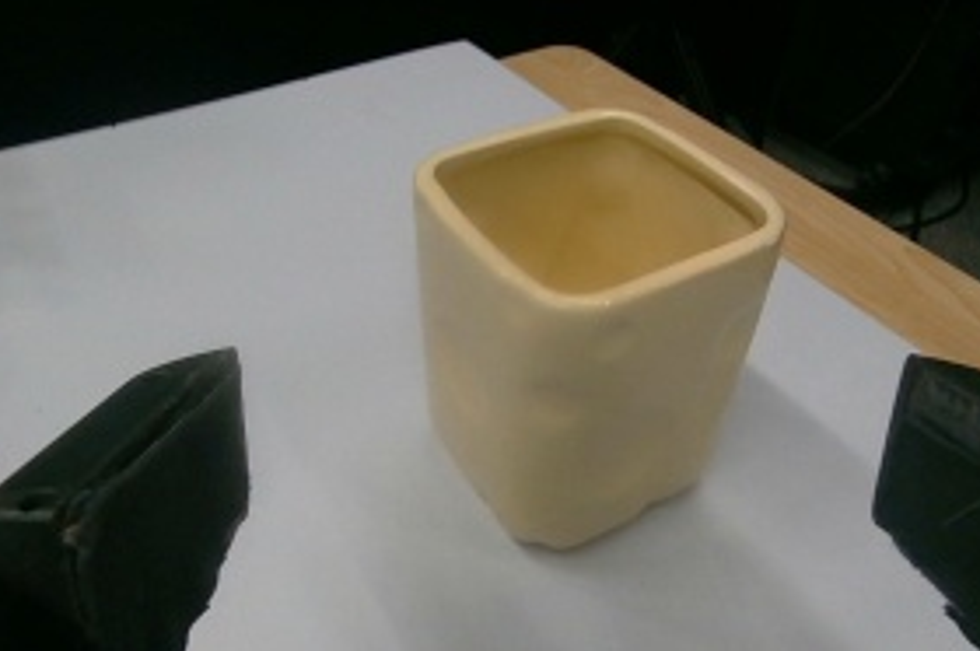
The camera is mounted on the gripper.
Looking at the picture, what's the actual width of the cup in mm? No need to be exact.
=> 100 mm
checking depth order, the cup or the white sheet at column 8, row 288 nearer the camera?
=> The cup
How far is the white sheet from the cup at column 596, row 334 in mm? No need to be exact.
=> 300 mm
